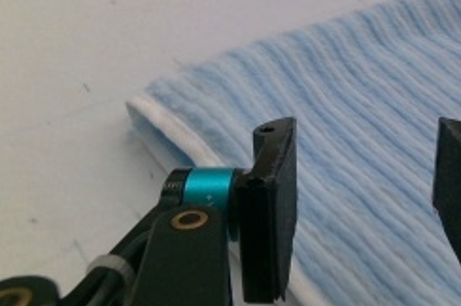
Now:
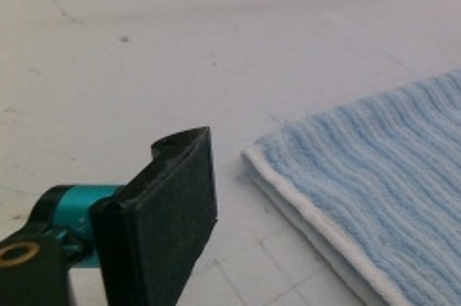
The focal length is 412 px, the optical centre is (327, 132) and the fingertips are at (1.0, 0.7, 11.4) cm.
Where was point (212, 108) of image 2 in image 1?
[103, 56]
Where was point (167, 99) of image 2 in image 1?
[45, 48]
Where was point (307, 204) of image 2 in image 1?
[203, 151]
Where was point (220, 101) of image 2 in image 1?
[113, 46]
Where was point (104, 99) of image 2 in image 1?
out of view
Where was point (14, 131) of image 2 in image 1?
out of view
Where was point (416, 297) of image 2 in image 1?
[316, 274]
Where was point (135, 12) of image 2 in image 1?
out of view
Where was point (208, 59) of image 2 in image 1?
out of view
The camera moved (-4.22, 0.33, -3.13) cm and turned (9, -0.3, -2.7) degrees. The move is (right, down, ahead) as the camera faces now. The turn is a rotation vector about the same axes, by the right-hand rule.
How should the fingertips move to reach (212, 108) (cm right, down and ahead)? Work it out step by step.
Same point in image 1: (103, 56)
Lens distortion: small
With the camera's turn undone = (103, 56) rotated by (-9, 0.3, 2.7) degrees = (112, 112)
Disparity in x = 112 - 212 = -100 px
Pixels from centre = 112 - 327 = -215 px
Depth = (focal length * move right - pixels from centre * move ahead) / disparity = (412 * (-4.22) - (-215) * (-3.13)) / (-100) = (-1738.64 - 672.95) / (-100) = -2411.59 / (-100) = 24.1 cm
Right of the camera = (x - centre x) * depth / focal length = (212 - 327) * 24.1 / 412 = -6.7 cm
Down from the camera = (y - centre y) * depth / focal length = (108 - 132) * 24.1 / 412 = -1.4 cm
From the fingertips = (right, down, depth) - fingertips = (-6.7, -1.4, 24.1) - (1.0, 0.7, 11.4) = (-7.7, -2.1, 12.7) cm
If I closed now, would that point be between the fingertips? no
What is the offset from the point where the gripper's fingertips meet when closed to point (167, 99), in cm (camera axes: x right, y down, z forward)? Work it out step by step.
Same point in image 1: (45, 48)
Lens distortion: small
With the camera's turn undone = (45, 48) rotated by (-9, 0.3, 2.7) degrees = (57, 101)
Disparity in x = 57 - 167 = -110 px
Pixels from centre = 57 - 327 = -270 px
Depth = (focal length * move right - pixels from centre * move ahead) / disparity = (412 * (-4.22) - (-270) * (-3.13)) / (-110) = (-1738.64 - 845.1) / (-110) = -2583.74 / (-110) = 23.5 cm
Right of the camera = (x - centre x) * depth / focal length = (167 - 327) * 23.5 / 412 = -9.1 cm
Down from the camera = (y - centre y) * depth / focal length = (99 - 132) * 23.5 / 412 = -1.9 cm
From the fingertips = (right, down, depth) - fingertips = (-9.1, -1.9, 23.5) - (1.0, 0.7, 11.4) = (-10.1, -2.6, 12.1) cm
If I closed now, would that point be between the fingertips? no
